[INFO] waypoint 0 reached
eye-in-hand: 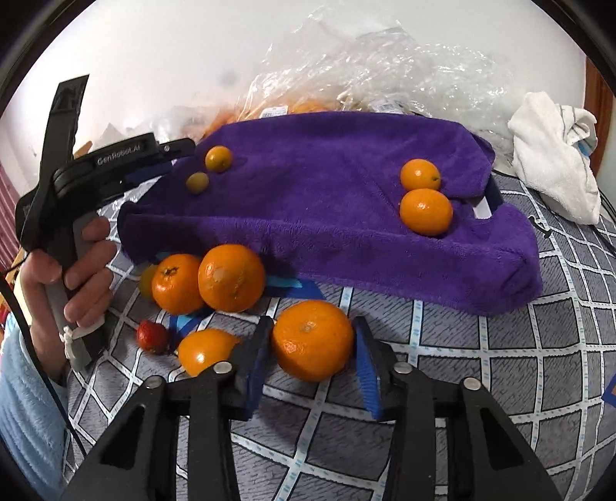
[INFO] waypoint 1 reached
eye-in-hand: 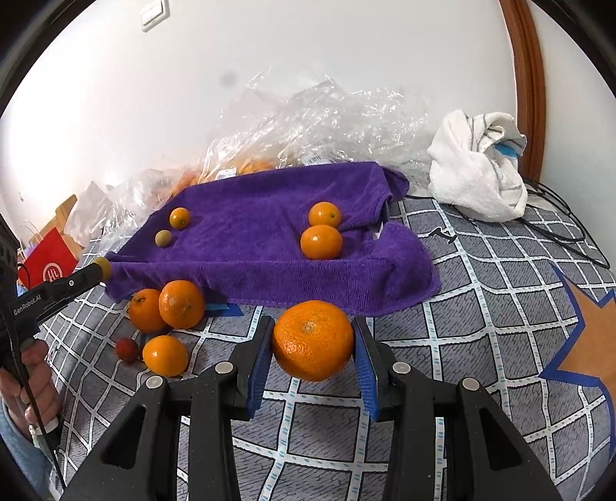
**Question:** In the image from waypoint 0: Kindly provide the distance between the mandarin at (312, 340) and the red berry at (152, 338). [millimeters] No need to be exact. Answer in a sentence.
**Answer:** The Euclidean distance from the mandarin at (312, 340) to the red berry at (152, 338) measures 107 millimeters.

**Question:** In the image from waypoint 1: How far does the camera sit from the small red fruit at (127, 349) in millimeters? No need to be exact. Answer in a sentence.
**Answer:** The small red fruit at (127, 349) sits 149 millimeters from the camera.

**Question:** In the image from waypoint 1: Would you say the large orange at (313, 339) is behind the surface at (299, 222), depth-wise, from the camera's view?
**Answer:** nope

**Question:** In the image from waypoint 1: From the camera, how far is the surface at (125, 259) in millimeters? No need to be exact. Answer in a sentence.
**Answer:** Judging by eye, the surface at (125, 259) is 236 millimeters from the camera.

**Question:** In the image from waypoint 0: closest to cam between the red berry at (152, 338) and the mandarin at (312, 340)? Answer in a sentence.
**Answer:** Between the red berry at (152, 338) and the mandarin at (312, 340), the lens is nearest to the mandarin.

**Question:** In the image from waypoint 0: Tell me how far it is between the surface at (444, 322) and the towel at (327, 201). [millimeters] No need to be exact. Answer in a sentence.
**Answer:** As the crow flies, the surface at (444, 322) to the towel at (327, 201) is 127 millimeters.

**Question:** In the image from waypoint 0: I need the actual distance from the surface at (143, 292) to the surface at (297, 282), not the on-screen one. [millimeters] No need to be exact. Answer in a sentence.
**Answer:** A straight line from the surface at (143, 292) to the surface at (297, 282) would be 121 millimeters long.

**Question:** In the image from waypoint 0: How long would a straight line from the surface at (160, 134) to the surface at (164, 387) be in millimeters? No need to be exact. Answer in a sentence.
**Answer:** A string stretched from the surface at (160, 134) to the surface at (164, 387) would measure 435 millimeters.

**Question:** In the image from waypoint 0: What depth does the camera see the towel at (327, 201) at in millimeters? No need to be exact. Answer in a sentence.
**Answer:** The towel at (327, 201) is at a depth of 189 millimeters.

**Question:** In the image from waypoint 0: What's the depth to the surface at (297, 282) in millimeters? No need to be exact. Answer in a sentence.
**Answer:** From where the picture was taken, the surface at (297, 282) is about 150 millimeters away.

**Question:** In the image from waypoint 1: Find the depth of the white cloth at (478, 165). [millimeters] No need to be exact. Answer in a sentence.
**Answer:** The white cloth at (478, 165) is at a depth of 188 millimeters.

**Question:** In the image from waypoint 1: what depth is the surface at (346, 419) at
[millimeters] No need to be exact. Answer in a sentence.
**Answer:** The surface at (346, 419) has a depth from the camera of 109 millimeters.

